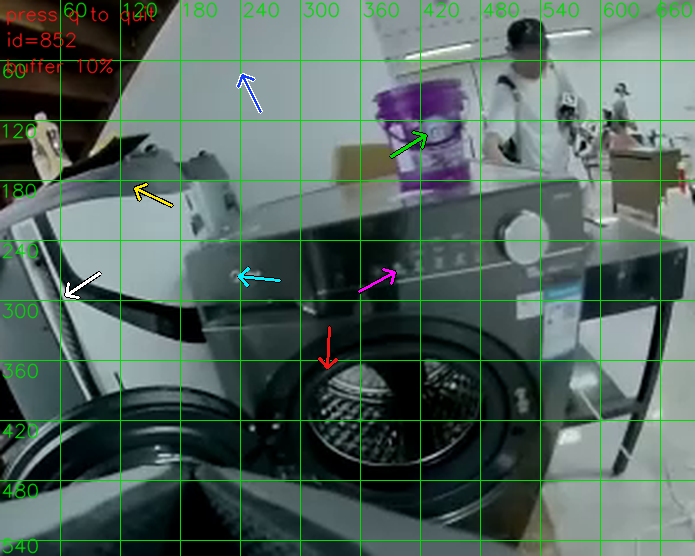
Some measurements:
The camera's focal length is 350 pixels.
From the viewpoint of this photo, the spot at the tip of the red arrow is 54.8 centimeters away.
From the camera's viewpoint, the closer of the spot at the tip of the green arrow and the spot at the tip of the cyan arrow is the spot at the tip of the cyan arrow.
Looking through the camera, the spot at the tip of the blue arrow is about 163.4 centimeters away.
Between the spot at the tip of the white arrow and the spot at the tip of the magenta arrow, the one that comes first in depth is the spot at the tip of the magenta arrow.
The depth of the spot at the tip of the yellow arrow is 65.0 centimeters.
